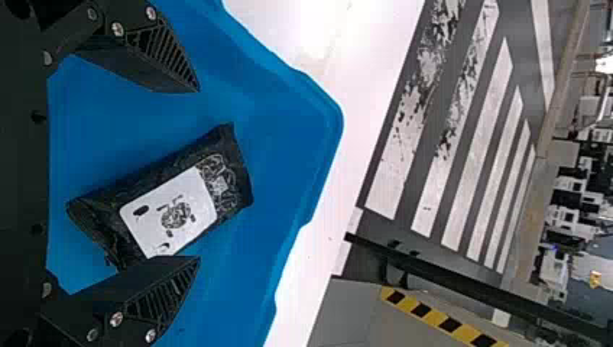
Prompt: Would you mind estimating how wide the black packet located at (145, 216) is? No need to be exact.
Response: 7 cm.

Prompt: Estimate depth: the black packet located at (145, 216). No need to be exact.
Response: 23 cm.

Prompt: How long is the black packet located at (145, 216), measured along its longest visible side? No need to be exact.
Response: 13 cm.

